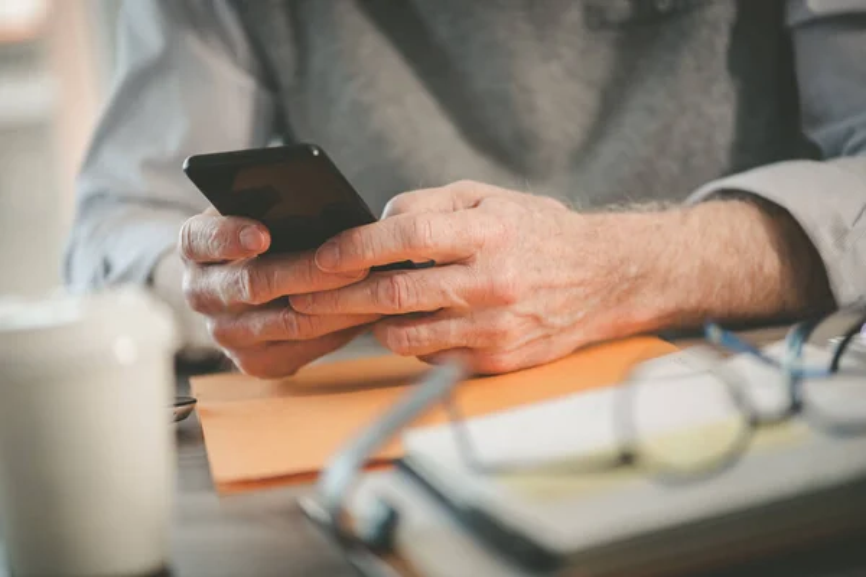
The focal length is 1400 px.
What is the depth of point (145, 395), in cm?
46.4
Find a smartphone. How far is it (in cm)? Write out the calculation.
Pixel: (285, 194)
Endpoints: (186, 159), (432, 263)
Size in the image = sqrt((432 - 186)^2 + (263 - 159)^2) = 267 px
True size: about 11.5 cm
Distance = focal length * true size / size in the image = 1400 * 11.5 / 267 = 60.3 cm
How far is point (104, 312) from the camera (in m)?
0.457
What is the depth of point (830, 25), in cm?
87.6
